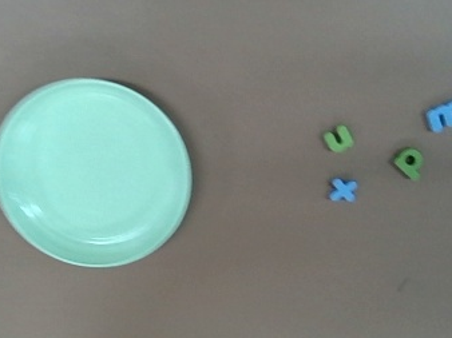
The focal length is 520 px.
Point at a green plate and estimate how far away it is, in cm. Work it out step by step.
Position in the image: (90, 162)
Opposite edges: (91, 79), (91, 266)
Span in pixels = 266 - 79 = 187 px
Physical span ≈ 19.9 cm
Depth = focal length × physical span / span in pixels = 520 × 19.9 / 187 = 55.3 cm
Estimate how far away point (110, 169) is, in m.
0.544
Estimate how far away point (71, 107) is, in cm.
52.6
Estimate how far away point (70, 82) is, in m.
0.493
